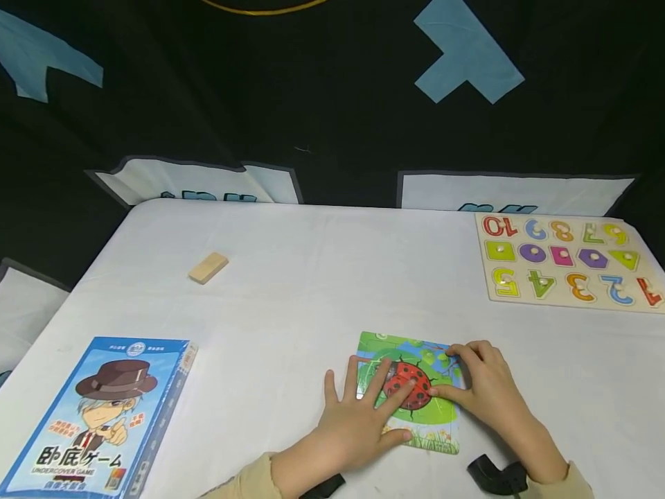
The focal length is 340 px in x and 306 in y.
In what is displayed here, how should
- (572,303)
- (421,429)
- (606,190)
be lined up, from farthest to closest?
(606,190)
(572,303)
(421,429)

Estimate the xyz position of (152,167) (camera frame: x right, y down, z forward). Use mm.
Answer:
(-324, -167, 652)

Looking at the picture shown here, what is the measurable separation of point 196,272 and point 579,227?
708mm

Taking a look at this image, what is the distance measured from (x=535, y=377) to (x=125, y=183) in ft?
2.516

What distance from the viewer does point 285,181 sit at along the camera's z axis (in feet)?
2.134

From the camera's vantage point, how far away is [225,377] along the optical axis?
1.544ft

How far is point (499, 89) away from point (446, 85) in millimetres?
75

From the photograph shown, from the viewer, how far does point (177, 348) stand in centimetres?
47.2

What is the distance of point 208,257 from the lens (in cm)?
60.2

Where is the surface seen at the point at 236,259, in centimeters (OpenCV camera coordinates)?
(-16.5, 2.0, 61.1)

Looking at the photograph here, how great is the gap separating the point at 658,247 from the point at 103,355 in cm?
90.6

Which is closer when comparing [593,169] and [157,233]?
[593,169]

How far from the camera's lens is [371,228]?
65.4 cm

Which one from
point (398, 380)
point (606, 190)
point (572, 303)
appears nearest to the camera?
point (398, 380)

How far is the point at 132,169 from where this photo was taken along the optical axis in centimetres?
65.1

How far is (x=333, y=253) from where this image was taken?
2.012 feet

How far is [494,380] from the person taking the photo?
1.258 ft

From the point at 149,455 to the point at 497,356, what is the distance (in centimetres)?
43.4

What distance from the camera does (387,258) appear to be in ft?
1.960

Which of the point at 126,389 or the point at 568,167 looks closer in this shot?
the point at 126,389

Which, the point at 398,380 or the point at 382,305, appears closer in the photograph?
the point at 398,380

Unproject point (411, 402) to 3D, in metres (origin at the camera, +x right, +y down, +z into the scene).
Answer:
(0.104, 0.224, 0.435)

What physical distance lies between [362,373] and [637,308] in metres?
0.451
